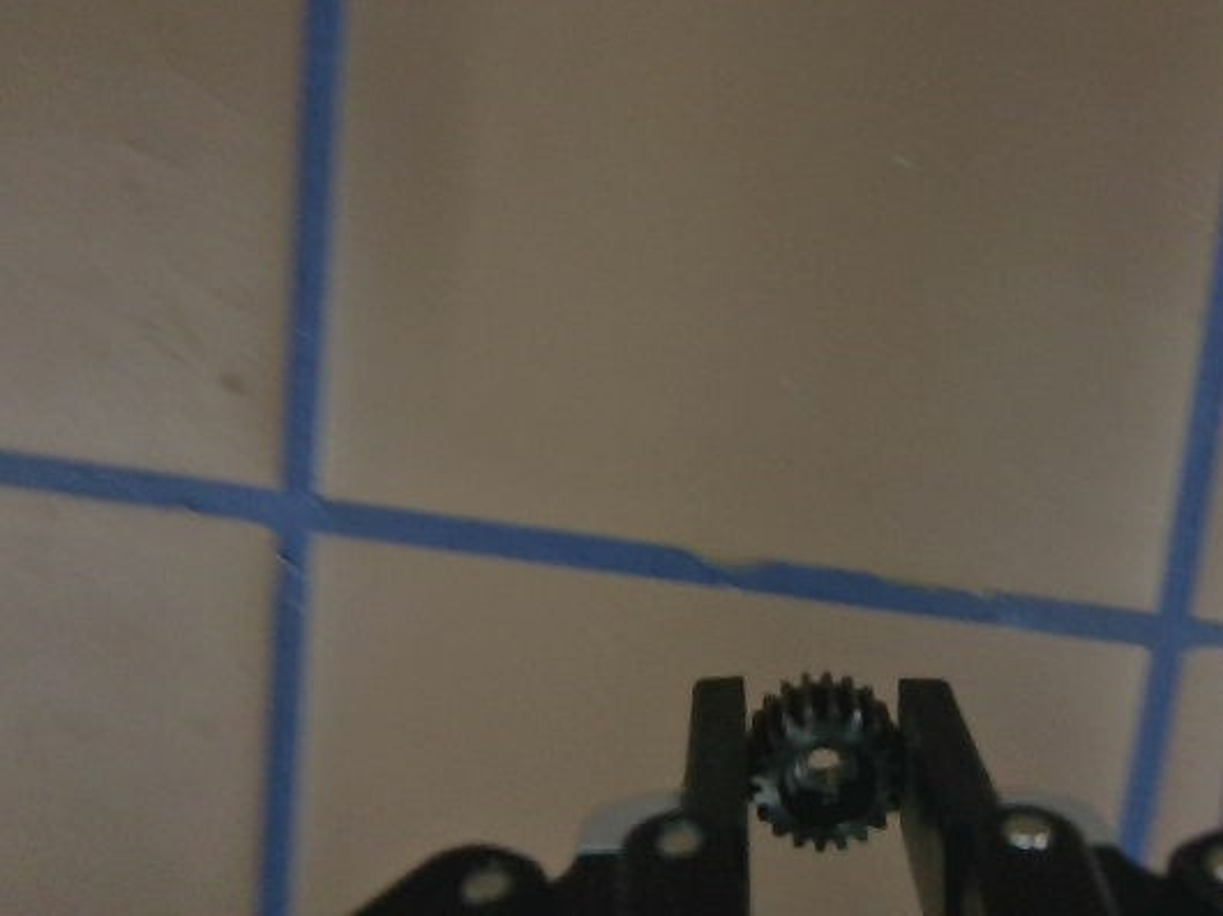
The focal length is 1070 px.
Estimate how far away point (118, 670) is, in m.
0.297
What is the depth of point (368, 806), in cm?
30.5
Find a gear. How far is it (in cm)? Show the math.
Location: (822, 741)
Endpoints: (824, 674), (824, 845)
Span in pixels = 845 − 674 = 171 px
Actual span ≈ 2.2 cm
Depth = focal length × actual span / span in pixels = 1070 × 2.2 / 171 = 13.8 cm
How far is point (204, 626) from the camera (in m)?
0.296
